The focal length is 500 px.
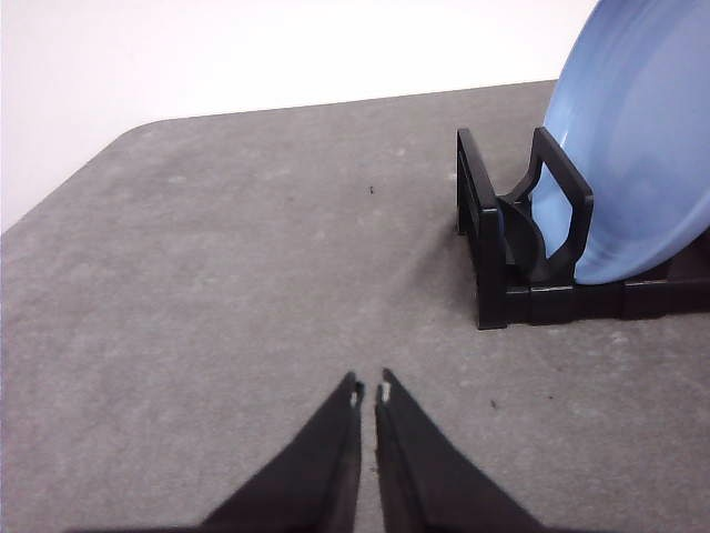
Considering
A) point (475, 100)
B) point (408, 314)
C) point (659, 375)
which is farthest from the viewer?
point (475, 100)

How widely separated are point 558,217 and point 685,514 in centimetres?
19.3

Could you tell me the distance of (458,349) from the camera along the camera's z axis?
285 millimetres

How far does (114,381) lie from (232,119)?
1.589 feet

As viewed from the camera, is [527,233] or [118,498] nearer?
[118,498]

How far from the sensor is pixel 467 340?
290mm

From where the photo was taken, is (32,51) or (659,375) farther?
(32,51)

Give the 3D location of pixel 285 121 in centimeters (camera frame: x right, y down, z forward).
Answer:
(-10.9, -18.8, 65.9)

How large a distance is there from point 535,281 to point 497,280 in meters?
0.025

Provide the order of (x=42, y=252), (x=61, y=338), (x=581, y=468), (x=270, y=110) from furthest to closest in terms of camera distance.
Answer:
(x=270, y=110) → (x=42, y=252) → (x=61, y=338) → (x=581, y=468)

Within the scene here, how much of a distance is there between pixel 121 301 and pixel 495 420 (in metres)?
0.270

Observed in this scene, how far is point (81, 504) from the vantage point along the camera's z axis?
23.2 centimetres

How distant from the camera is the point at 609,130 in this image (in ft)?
1.088

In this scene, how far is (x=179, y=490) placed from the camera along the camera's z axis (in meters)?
0.233

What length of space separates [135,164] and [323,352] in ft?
1.379

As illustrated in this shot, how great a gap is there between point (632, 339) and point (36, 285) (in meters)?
0.419

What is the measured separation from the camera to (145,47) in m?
0.660

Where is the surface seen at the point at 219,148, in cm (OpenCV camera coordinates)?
(-18.0, -14.1, 60.6)

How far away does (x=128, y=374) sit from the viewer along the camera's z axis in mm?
299

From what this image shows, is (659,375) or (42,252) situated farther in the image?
(42,252)

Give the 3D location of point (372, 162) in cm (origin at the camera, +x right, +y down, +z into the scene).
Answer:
(0.3, -10.5, 51.4)

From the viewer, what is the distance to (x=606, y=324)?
28.8cm

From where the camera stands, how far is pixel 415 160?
0.507 metres
